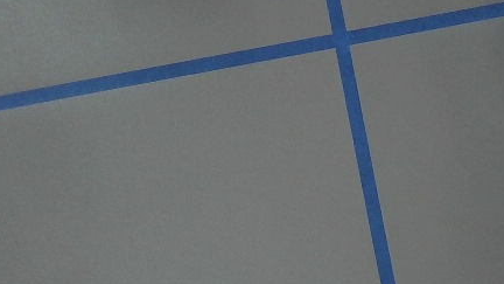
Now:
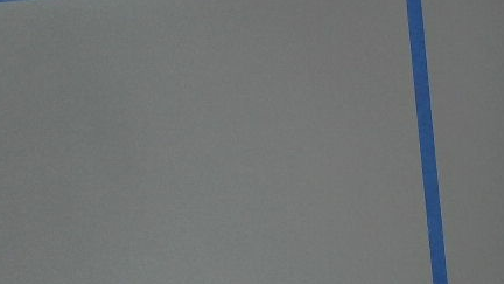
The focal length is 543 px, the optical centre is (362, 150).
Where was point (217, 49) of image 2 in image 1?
[162, 149]
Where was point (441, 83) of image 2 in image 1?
[384, 162]
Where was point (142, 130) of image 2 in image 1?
[93, 234]
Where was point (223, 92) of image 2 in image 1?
[171, 190]
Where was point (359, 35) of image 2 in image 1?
[301, 123]
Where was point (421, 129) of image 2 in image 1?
[369, 208]
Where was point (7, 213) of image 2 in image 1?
out of view
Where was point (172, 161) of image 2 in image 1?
[125, 263]
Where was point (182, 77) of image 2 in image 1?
[130, 179]
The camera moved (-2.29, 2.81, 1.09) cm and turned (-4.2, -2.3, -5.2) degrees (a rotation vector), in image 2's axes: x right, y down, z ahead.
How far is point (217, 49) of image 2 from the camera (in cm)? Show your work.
Same point in image 1: (162, 149)
Lens distortion: small
Without the rotation = (162, 149) rotated by (4.2, 2.3, 5.2) degrees = (188, 92)
Parallax in y = 92 - 49 = 43 px
Pixels from centre = 92 - 150 = -58 px
Depth = (focal length * move down - pixels from centre * move ahead) / parallax = (543 * 2.81 - (-58) * 1.09) / 43 = (1525.83 - (-63.22)) / 43 = 1589.05 / 43 = 37.0 cm
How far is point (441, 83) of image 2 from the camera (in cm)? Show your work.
Same point in image 1: (384, 162)
Lens distortion: small
Without the rotation = (384, 162) rotated by (4.2, 2.3, 5.2) degrees = (407, 125)
Parallax in y = 125 - 83 = 42 px
Pixels from centre = 125 - 150 = -25 px
Depth = (focal length * move down - pixels from centre * move ahead) / parallax = (543 * 2.81 - (-25) * 1.09) / 42 = (1525.83 - (-27.25)) / 42 = 1553.08 / 42 = 37.0 cm
